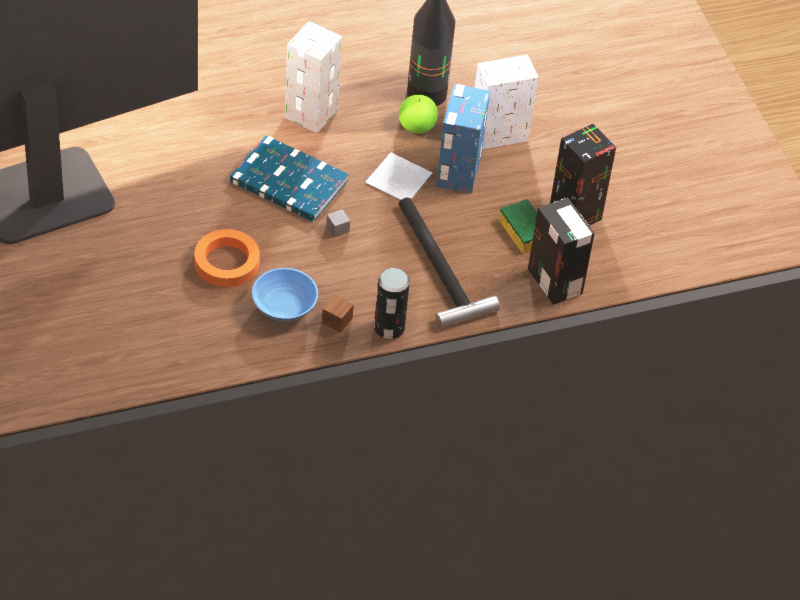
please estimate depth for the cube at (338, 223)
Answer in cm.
397 cm
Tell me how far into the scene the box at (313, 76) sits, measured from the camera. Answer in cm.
405 cm
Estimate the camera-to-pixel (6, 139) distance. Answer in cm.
385 cm
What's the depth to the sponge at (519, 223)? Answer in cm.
400 cm
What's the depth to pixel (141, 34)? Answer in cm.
383 cm
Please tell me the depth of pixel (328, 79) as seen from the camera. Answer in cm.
408 cm
